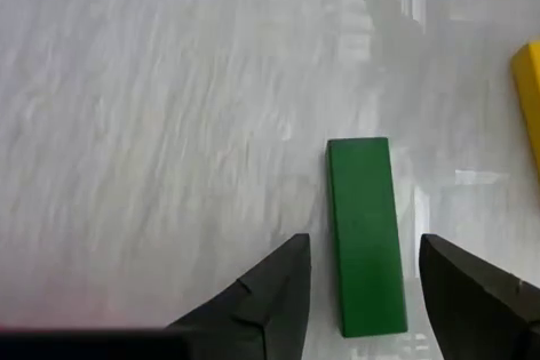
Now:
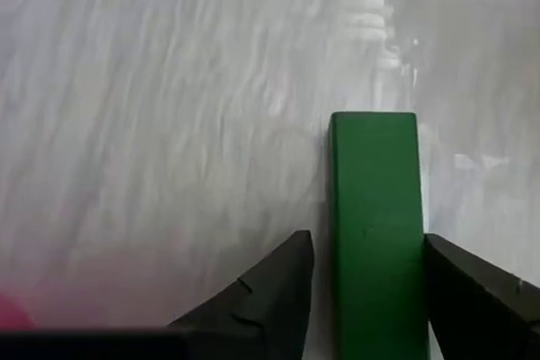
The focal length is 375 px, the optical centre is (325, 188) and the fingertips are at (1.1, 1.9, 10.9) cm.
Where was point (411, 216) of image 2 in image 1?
[384, 212]
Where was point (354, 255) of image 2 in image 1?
[349, 239]
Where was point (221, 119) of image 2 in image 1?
[247, 144]
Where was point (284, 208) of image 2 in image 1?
[293, 210]
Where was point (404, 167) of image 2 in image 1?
[379, 177]
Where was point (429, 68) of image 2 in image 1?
[399, 102]
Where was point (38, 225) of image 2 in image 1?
[116, 224]
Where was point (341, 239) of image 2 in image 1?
[339, 229]
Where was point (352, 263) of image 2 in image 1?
[348, 244]
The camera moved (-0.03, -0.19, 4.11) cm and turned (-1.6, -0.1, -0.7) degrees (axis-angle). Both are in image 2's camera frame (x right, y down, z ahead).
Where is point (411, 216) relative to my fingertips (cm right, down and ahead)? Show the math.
In image 1: (384, 212)
Lens distortion: small
Without the rotation = (384, 212) rotated by (1.6, 0.1, 0.7) degrees = (384, 202)
Shift in x = 384 - 411 = -27 px
Pixels from centre = 384 - 325 = 59 px
Depth = (focal length * move right - pixels from centre * move ahead) / shift = (375 * (-0.03) - 59 * 4.11) / (-27) = (-11.25 - 242.49) / (-27) = -253.74 / (-27) = 9.4 cm
Right of the camera = (x - centre x) * depth / focal length = (411 - 325) * 9.4 / 375 = 2.2 cm
Down from the camera = (y - centre y) * depth / focal length = (216 - 188) * 9.4 / 375 = 0.7 cm
Offset = (right, down, depth) - fingertips = (2.2, 0.7, 9.4) - (1.1, 1.9, 10.9) = (1.1, -1.2, -1.5) cm
Is that point where the fingertips would close? maybe
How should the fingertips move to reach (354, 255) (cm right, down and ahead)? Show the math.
In image 1: (349, 239)
Lens distortion: small
Without the rotation = (349, 239) rotated by (1.6, 0.1, 0.7) degrees = (349, 229)
Shift in y = 229 - 255 = -26 px
Pixels from centre = 229 - 188 = 41 px
Depth = (focal length * move down - pixels from centre * move ahead) / shift = (375 * (-0.19) - 41 * 4.11) / (-26) = (-71.25 - 168.51) / (-26) = -239.76 / (-26) = 9.2 cm
Right of the camera = (x - centre x) * depth / focal length = (354 - 325) * 9.2 / 375 = 0.7 cm
Down from the camera = (y - centre y) * depth / focal length = (255 - 188) * 9.2 / 375 = 1.6 cm
Offset = (right, down, depth) - fingertips = (0.7, 1.6, 9.2) - (1.1, 1.9, 10.9) = (-0.4, -0.3, -1.7) cm
Is that point where the fingertips would close? yes
